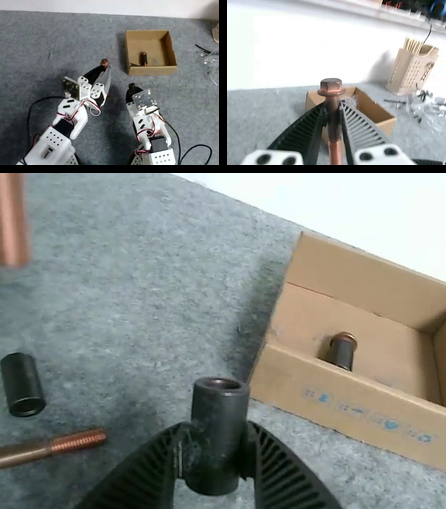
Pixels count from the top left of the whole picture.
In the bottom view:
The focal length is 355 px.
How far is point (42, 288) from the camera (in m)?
0.258
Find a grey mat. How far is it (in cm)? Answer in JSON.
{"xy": [130, 292], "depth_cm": 27.8}
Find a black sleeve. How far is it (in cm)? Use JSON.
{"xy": [218, 403], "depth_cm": 11.1}
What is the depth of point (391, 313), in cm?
33.0
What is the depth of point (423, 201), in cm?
36.8
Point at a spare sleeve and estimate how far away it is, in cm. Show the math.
Location: (21, 384)
Edge pixels: (14, 353), (29, 416)
Size in the image = sqrt((29 - 14)**2 + (416 - 353)**2) = 65 px
Real size ~ 3.8 cm
Distance from the camera = focal length * real size / size in the image = 355 * 3.8 / 65 = 20.8 cm
